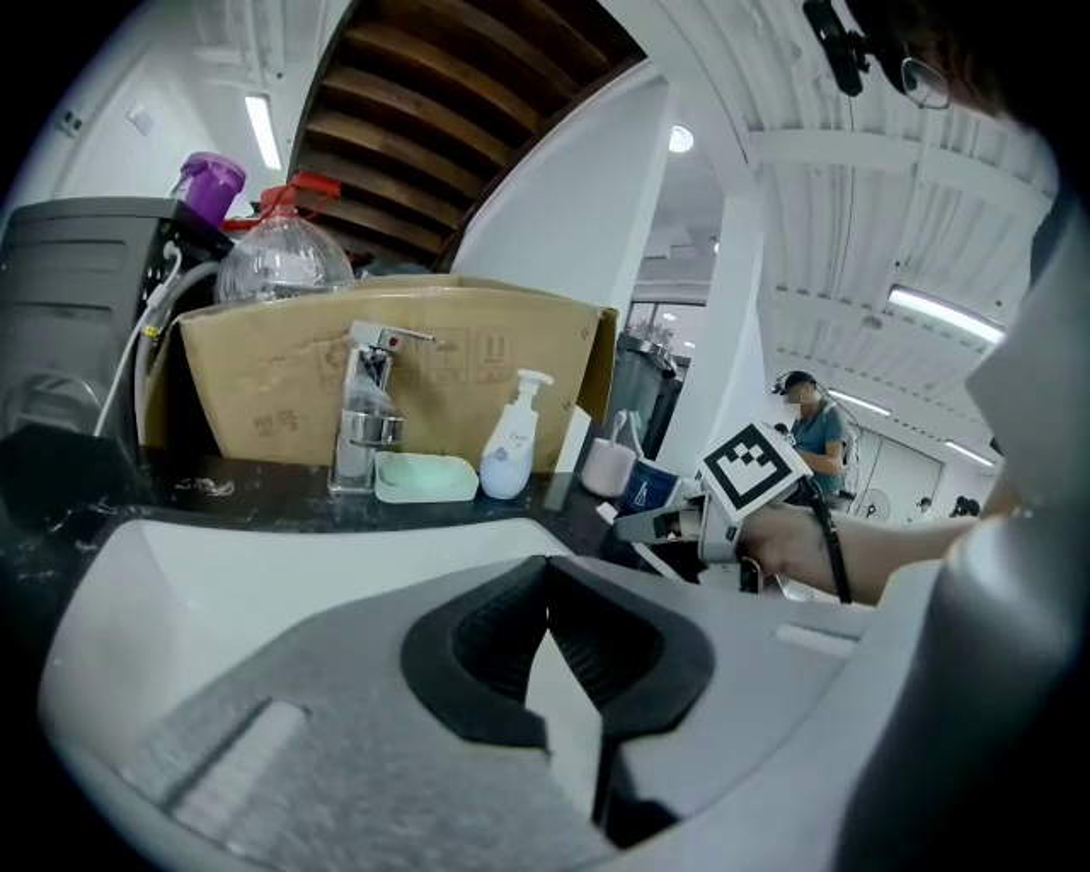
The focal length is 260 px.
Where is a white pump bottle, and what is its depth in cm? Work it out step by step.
Pixel: (506, 448)
Opposite edges: (498, 498), (528, 370)
Apparent size = √((528 - 498)² + (498 - 370)²) = 131 px
Actual size ≈ 16.6 cm
Distance = focal length · actual size / apparent size = 260 · 16.6 / 131 = 32.9 cm
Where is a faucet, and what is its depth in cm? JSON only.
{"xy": [368, 409], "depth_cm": 14.2}
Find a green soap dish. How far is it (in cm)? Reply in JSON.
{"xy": [426, 477], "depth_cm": 27.5}
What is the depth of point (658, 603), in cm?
6.6
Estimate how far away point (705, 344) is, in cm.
125.3
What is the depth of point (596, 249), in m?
0.80
